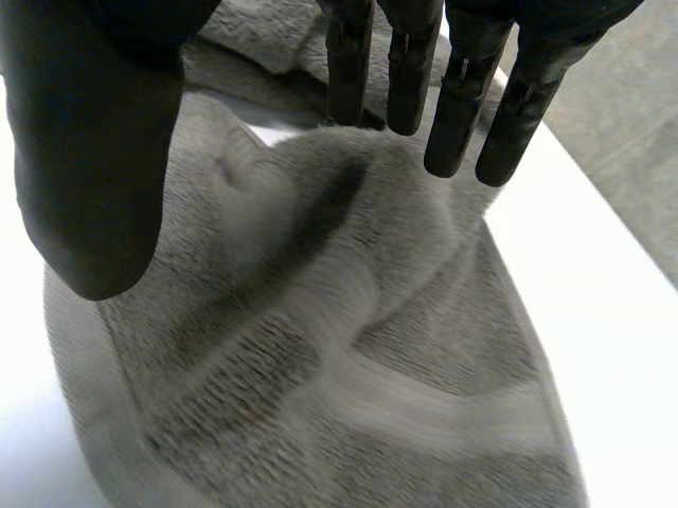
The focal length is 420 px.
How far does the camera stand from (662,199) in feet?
1.885

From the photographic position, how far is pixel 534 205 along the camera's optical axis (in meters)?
0.506

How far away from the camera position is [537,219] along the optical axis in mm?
494

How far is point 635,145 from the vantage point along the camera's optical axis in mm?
597

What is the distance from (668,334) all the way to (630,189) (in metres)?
0.231

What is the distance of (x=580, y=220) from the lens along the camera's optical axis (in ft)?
1.746

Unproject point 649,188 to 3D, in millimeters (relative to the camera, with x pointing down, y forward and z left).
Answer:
(-87, 585, -446)

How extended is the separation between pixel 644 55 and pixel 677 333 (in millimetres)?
390

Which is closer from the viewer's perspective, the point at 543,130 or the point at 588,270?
the point at 588,270

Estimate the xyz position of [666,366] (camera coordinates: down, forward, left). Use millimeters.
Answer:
(124, 439, -352)

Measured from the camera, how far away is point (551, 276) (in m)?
0.451

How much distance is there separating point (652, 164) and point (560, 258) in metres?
0.256

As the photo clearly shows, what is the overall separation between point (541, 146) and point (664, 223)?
19.6 centimetres

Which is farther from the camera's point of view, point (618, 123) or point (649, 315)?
point (618, 123)

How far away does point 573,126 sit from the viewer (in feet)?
2.169

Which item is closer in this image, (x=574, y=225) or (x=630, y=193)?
(x=574, y=225)

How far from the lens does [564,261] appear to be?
47.0 centimetres
